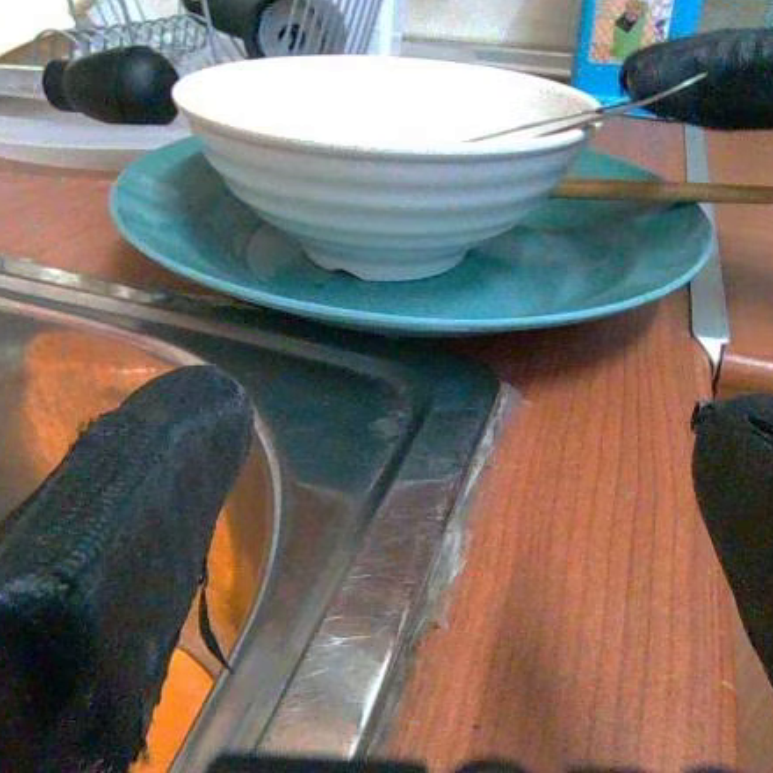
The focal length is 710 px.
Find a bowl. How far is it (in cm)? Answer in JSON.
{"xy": [350, 150], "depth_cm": 20.7}
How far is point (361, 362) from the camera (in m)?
0.233
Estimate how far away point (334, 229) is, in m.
0.240
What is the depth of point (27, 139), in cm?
39.4
